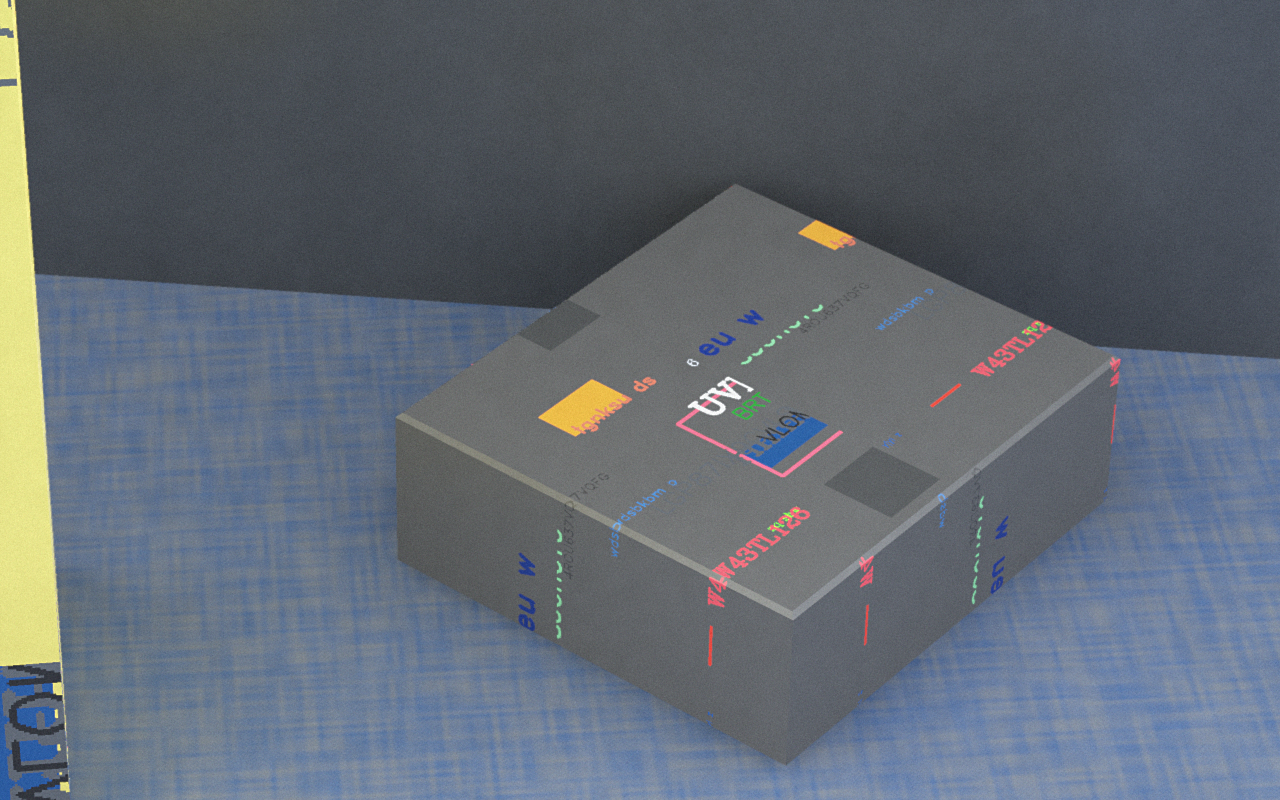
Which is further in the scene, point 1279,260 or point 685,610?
point 1279,260

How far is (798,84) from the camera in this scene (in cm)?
74.3

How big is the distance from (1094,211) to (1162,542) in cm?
6.1

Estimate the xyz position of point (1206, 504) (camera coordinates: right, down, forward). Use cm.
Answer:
(9.2, 1.7, 73.4)

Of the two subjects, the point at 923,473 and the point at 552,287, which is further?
the point at 552,287

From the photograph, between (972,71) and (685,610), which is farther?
(972,71)

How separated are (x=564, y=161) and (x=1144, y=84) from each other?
97mm

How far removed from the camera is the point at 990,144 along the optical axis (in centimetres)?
74.7

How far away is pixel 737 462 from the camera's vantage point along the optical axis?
0.691m

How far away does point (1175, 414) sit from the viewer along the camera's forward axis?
0.753m

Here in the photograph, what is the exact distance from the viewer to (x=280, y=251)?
772 millimetres

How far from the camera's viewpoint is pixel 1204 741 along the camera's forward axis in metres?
0.686

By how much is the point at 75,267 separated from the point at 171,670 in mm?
108

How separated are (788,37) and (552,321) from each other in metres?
0.063

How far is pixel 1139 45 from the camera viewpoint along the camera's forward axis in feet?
2.404

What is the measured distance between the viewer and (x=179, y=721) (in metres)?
0.685

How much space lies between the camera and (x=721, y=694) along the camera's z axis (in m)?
0.680

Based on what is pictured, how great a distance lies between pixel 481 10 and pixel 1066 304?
0.111m

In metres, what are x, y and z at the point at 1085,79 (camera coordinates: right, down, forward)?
(0.073, -0.052, 0.738)

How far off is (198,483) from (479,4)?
0.297ft

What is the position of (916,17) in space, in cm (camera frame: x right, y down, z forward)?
(4.5, -6.2, 73.4)
